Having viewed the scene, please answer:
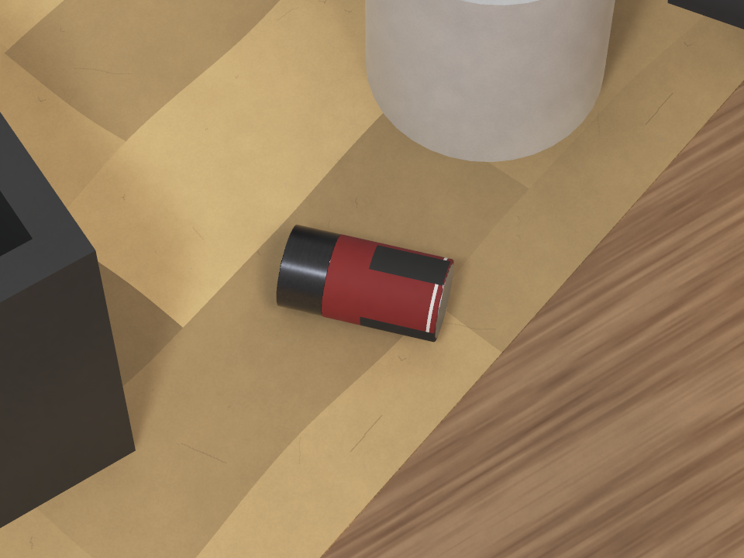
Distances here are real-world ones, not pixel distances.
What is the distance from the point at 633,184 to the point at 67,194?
7.12 inches

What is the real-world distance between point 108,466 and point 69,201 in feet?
0.31

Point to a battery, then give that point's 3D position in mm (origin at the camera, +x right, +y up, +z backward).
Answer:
(364, 283), at (-2, -1, -723)

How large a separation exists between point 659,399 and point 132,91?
0.658ft

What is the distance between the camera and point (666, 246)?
75.9cm

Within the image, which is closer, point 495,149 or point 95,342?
point 95,342

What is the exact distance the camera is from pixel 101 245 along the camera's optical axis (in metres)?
0.76

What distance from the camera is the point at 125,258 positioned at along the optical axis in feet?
2.48

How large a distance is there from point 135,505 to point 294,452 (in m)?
0.05

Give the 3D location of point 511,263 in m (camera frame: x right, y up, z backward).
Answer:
(0.044, 0.005, -0.755)

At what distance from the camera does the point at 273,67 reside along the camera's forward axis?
791 millimetres

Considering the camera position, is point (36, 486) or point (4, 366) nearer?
point (4, 366)

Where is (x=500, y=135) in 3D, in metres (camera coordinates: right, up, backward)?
(0.041, 0.045, -0.760)

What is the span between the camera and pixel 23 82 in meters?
0.79

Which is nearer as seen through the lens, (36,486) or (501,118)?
(36,486)

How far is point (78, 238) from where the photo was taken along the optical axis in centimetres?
62.0

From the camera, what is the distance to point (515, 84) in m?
0.74

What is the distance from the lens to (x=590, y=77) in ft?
2.50
